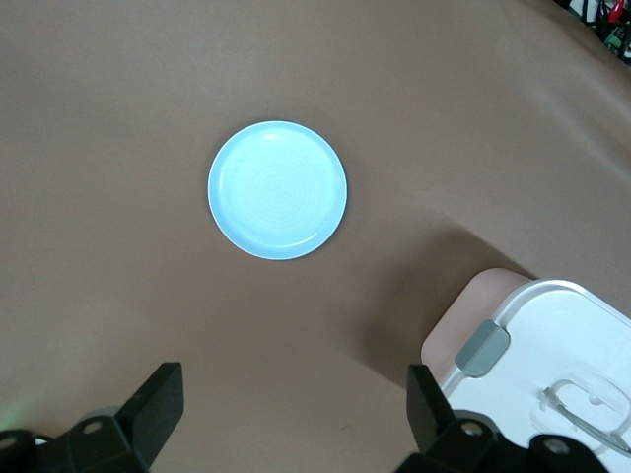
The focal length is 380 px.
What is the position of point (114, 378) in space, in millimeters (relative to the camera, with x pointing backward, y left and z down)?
(-583, 313, 213)

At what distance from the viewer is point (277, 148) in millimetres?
511

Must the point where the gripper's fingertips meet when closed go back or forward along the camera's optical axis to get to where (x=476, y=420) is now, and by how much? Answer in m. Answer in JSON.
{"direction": "back", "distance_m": 0.057}

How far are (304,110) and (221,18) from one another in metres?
0.153

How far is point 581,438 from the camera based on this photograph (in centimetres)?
45.8

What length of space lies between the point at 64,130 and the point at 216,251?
25.4 cm

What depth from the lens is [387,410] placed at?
61.5 cm

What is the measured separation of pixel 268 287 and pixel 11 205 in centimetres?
37.0

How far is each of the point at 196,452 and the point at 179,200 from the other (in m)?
0.412

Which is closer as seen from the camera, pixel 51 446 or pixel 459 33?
pixel 51 446

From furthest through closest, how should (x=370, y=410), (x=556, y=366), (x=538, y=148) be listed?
1. (x=370, y=410)
2. (x=538, y=148)
3. (x=556, y=366)

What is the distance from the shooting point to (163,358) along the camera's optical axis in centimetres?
57.9

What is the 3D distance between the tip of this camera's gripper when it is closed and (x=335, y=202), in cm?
38.2

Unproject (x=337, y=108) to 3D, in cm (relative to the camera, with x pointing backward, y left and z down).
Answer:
(-51.0, -2.6, -17.6)

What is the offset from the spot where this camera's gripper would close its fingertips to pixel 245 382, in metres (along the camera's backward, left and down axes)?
(-0.429, 0.103, 0.159)

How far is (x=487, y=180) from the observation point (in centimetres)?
54.0

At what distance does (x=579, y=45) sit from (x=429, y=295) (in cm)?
39.2

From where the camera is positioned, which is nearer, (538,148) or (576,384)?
(576,384)

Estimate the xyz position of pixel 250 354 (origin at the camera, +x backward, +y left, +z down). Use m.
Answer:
(-0.583, 0.103, 0.174)

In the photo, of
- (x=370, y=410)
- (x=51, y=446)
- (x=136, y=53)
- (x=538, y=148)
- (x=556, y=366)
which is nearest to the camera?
(x=51, y=446)

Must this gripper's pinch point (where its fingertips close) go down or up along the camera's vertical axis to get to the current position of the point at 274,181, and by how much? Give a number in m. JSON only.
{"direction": "up", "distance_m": 0.143}

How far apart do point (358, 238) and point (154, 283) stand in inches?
11.91

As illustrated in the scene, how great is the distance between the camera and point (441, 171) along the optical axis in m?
0.534

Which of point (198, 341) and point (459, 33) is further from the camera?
point (198, 341)

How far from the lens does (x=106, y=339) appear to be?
0.568 metres

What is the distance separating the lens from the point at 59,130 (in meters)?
0.502

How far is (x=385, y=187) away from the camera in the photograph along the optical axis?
0.536 meters
